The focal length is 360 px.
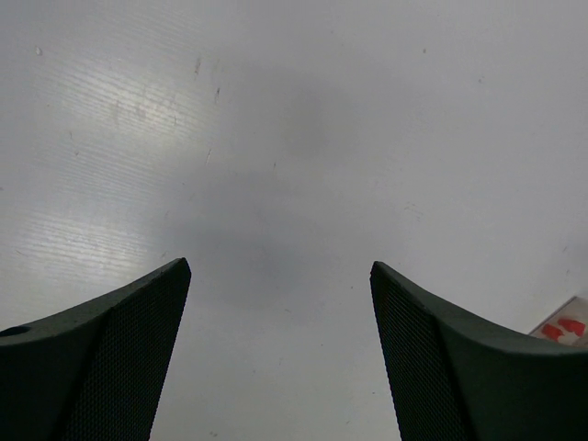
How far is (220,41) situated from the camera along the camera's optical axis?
12.55 inches

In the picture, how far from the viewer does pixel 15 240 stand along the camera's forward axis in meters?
0.302

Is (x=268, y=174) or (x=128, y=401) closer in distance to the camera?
(x=128, y=401)

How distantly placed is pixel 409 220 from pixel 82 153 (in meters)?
0.337

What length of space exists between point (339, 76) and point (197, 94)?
13.9 centimetres

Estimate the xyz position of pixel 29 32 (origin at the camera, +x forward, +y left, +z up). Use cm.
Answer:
(27.8, 20.5, 14.9)

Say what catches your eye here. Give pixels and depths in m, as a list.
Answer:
- tray (562, 323): 0.516 m

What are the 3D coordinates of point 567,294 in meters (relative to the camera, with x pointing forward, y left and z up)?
(0.517, -0.400, -0.104)

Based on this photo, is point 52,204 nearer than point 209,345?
Yes

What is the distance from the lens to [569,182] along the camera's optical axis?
18.72 inches

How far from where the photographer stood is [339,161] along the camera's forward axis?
0.374m

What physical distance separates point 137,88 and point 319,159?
0.179 metres

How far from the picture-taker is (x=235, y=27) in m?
0.320

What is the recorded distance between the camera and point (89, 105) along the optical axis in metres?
0.299

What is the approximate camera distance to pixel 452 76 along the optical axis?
39.3 centimetres

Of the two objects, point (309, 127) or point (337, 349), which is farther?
point (337, 349)

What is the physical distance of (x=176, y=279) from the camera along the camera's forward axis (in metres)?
0.136

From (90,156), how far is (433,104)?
347 mm
